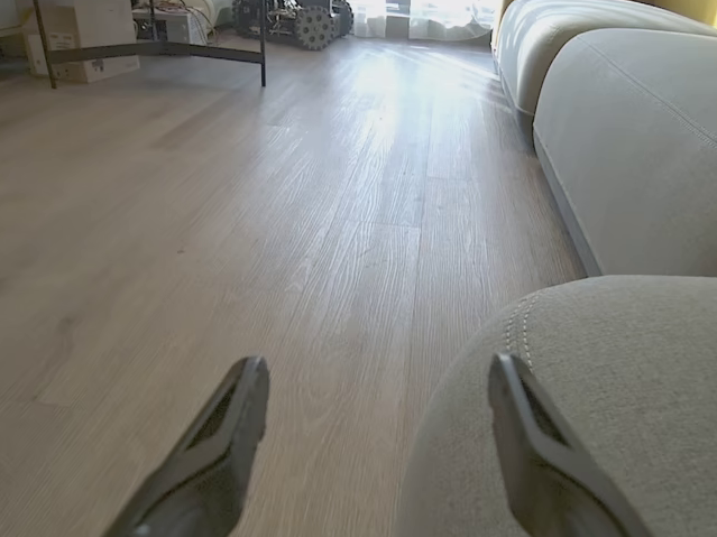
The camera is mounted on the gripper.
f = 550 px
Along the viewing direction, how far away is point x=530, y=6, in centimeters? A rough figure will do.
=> 196
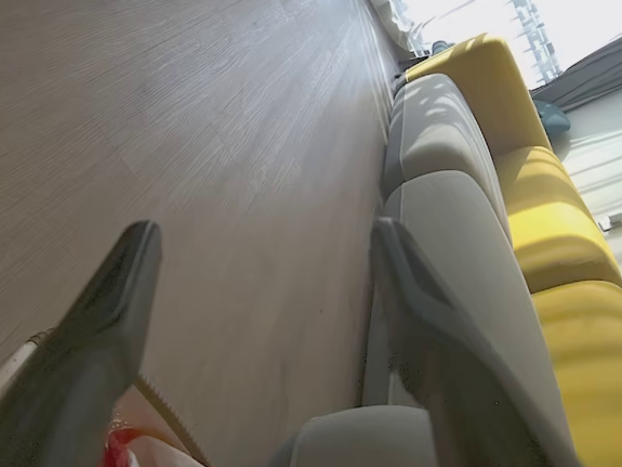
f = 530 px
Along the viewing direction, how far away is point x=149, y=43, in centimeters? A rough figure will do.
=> 98
